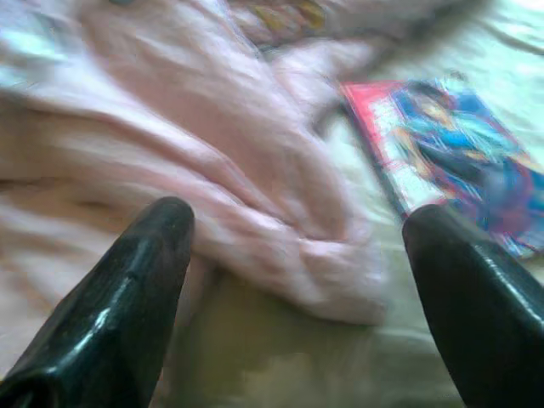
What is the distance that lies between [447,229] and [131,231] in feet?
0.244

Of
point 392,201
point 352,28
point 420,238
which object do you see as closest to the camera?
point 420,238

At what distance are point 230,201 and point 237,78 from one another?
0.294ft

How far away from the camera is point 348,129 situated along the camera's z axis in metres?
0.337

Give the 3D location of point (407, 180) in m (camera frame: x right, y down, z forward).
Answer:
(0.120, -0.022, 0.301)

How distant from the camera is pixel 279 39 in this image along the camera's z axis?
0.352 m

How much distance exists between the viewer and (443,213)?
8.9cm

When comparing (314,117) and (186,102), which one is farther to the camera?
(314,117)

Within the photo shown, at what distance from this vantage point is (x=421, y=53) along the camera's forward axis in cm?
43.0

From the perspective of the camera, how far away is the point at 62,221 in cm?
19.6

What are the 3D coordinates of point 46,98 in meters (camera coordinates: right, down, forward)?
(-0.133, -0.063, 0.199)

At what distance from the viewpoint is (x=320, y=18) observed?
0.360m

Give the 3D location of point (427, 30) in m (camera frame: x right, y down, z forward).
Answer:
(0.213, -0.240, 0.462)

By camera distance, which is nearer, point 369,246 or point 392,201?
point 369,246

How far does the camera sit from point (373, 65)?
0.395m

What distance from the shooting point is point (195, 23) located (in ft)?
0.822

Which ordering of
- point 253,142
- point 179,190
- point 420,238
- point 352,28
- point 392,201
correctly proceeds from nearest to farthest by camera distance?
1. point 420,238
2. point 179,190
3. point 253,142
4. point 392,201
5. point 352,28

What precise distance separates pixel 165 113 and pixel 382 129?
20.6cm

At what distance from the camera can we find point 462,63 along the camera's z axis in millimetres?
432

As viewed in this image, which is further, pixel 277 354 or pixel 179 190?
pixel 277 354

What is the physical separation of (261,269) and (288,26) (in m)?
0.269

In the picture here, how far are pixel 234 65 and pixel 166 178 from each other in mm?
100

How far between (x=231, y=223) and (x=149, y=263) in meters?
0.137
